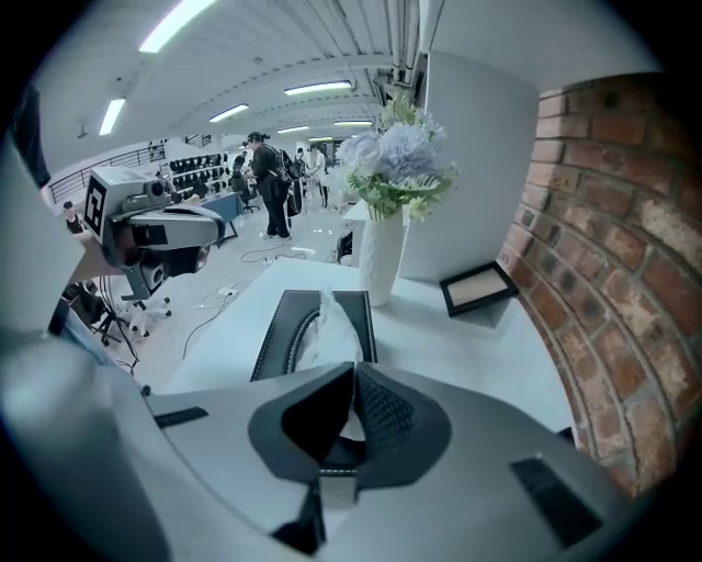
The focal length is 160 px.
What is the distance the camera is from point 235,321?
291mm

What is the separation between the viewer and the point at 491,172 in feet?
0.748

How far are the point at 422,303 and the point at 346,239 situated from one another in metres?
1.386

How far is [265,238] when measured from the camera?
237.4 centimetres

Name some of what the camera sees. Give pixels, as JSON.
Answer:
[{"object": "white tissue", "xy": [328, 334]}]

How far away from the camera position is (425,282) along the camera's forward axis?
0.405 meters

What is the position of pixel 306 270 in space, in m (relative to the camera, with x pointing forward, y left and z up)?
(0.439, 0.132, 0.035)

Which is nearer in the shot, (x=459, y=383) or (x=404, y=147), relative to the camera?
(x=404, y=147)

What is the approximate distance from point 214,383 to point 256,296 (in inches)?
8.00

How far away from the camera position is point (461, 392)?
6.2 centimetres

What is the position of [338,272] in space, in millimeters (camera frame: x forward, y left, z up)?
(436, 44, 28)

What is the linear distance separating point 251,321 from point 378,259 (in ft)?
0.887

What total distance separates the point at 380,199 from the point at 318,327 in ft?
0.503

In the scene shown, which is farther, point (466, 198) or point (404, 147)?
point (466, 198)

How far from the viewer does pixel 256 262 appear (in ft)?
6.072

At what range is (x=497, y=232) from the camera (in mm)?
287

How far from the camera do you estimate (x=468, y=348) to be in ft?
0.838

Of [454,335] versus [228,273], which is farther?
[228,273]
